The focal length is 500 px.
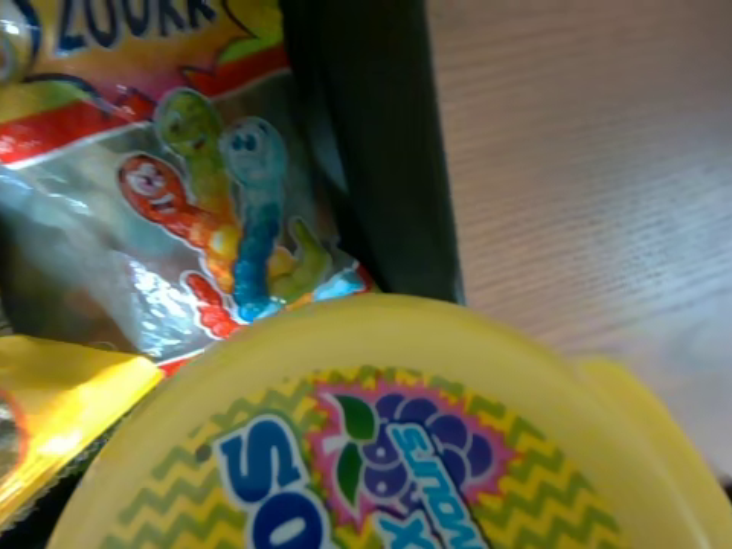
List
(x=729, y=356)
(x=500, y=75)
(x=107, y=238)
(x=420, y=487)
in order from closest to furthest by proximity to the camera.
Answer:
(x=420, y=487)
(x=107, y=238)
(x=500, y=75)
(x=729, y=356)

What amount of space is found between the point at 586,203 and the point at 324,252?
13.6 cm

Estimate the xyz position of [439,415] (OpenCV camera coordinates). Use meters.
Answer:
(0.009, 0.018, 0.063)

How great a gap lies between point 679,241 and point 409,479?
0.821 feet

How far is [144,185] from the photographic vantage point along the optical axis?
120mm

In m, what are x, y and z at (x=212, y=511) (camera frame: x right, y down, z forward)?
(-0.019, 0.029, 0.061)

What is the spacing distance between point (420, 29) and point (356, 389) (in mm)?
66

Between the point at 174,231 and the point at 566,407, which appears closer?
the point at 566,407

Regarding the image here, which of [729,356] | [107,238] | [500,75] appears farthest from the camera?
[729,356]

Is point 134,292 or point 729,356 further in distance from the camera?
point 729,356

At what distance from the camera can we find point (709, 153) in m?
0.23

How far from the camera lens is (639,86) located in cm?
20.0

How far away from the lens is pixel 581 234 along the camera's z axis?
0.735 feet

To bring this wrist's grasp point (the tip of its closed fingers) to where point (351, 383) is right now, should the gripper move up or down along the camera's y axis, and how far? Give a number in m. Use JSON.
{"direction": "up", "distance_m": 0.020}

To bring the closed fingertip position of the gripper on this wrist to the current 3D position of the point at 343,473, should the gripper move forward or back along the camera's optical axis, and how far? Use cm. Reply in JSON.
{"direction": "back", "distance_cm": 3.3}

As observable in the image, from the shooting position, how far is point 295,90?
0.445ft

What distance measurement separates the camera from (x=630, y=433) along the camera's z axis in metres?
0.06

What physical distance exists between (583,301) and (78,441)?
0.22 m

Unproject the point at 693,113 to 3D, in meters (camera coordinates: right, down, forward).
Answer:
(0.147, -0.073, 0.217)

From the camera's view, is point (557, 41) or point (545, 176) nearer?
point (557, 41)

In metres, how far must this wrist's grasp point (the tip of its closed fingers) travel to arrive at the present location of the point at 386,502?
0.04

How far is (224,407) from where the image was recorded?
0.214ft

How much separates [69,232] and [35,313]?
0.02m

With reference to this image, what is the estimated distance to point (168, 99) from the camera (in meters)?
0.12

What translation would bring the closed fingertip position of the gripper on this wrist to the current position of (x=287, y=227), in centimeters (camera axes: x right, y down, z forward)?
(-2.3, -4.7, 4.1)

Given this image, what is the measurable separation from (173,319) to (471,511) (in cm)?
9.5

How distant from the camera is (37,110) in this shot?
0.10 meters
